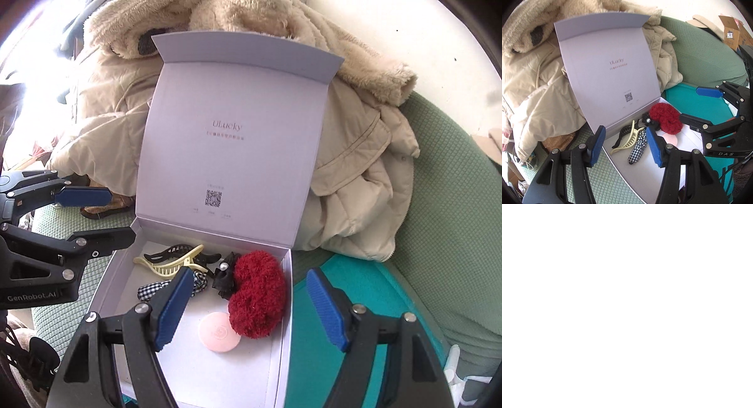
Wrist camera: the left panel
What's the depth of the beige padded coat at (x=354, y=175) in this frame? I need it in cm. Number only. 27.5
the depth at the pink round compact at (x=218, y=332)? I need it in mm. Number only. 190
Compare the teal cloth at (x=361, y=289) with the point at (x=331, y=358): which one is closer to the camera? point at (x=331, y=358)
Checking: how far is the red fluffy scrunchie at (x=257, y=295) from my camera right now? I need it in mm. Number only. 197
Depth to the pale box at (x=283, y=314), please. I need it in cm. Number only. 20.2
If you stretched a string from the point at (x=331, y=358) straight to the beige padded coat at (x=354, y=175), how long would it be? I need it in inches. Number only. 11.2
